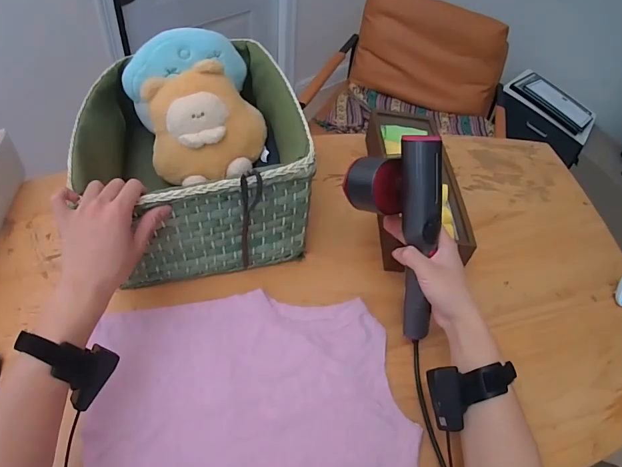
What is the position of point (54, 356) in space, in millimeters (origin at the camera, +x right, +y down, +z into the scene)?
(-228, 102, 300)

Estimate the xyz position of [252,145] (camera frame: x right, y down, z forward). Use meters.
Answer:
(-0.087, -0.136, 0.612)

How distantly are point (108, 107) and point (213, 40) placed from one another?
0.680ft

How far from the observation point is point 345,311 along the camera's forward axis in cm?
52.1

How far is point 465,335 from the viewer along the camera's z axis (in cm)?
42.6

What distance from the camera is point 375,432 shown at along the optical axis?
43.0cm

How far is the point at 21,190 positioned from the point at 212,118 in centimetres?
42.8

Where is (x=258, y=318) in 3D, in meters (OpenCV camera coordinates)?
(-0.066, 0.107, 0.508)

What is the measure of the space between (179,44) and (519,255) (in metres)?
0.665

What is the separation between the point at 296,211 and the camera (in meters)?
0.504

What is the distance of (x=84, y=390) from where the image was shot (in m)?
0.338

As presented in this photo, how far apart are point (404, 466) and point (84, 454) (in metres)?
0.383

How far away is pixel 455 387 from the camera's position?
1.286ft

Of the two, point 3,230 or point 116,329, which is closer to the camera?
point 116,329

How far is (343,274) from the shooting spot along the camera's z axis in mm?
576

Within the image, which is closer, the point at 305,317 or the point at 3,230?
the point at 305,317

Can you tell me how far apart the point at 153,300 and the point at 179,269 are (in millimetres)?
58

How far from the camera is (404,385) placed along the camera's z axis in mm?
475

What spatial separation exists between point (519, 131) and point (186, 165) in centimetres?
145.8

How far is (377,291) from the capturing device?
1.847 ft
